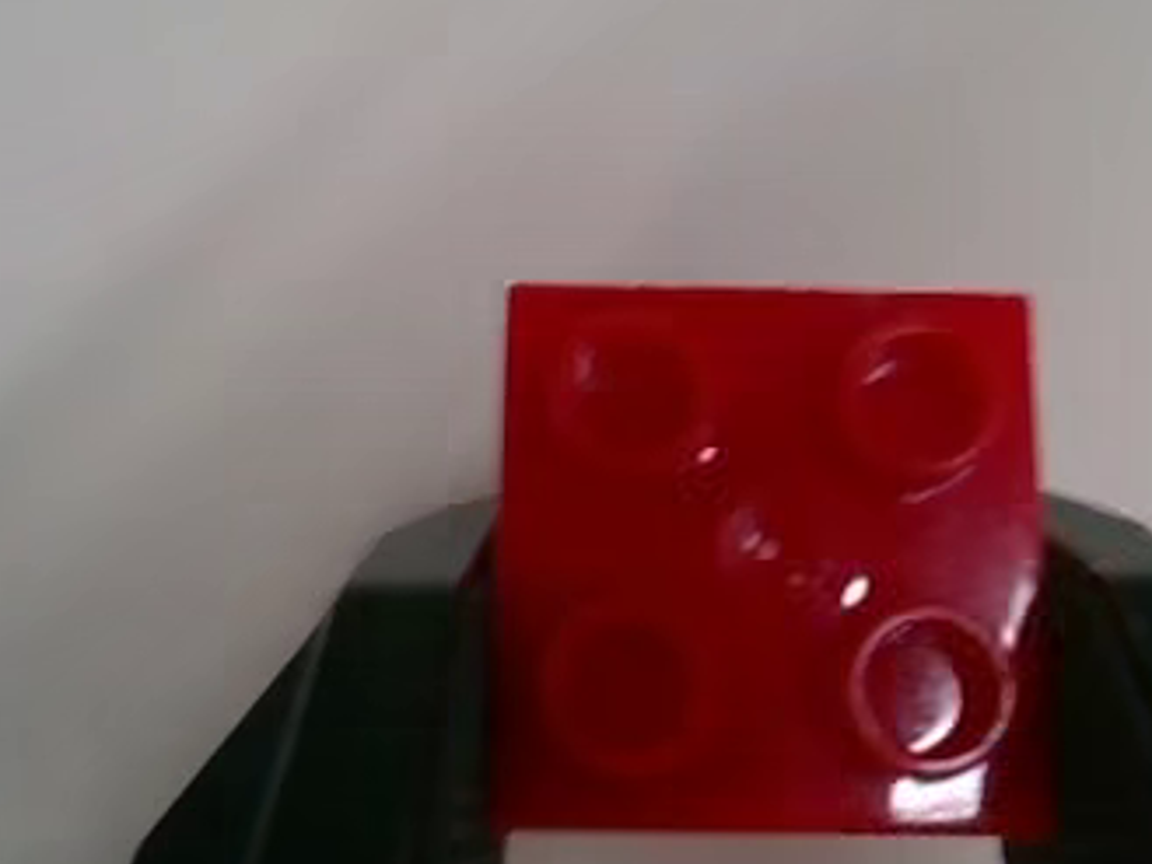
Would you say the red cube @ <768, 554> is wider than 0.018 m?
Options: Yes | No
Yes
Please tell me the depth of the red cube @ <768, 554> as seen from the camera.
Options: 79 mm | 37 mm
79 mm
